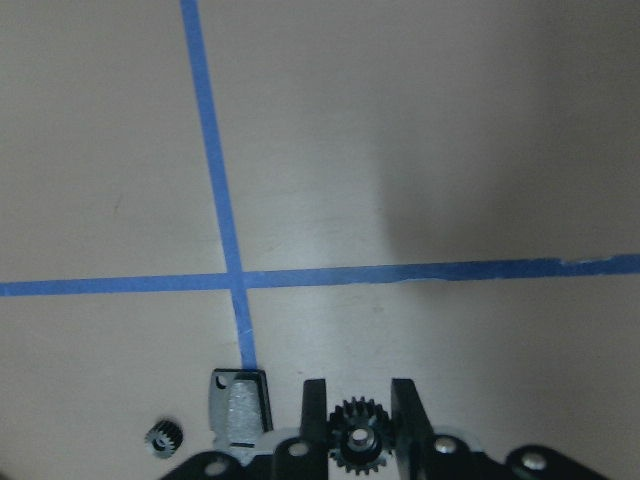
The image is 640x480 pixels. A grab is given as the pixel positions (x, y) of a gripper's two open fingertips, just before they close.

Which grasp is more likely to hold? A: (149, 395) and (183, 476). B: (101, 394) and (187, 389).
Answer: A

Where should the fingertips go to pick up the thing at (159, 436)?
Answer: [[142, 414], [190, 460]]

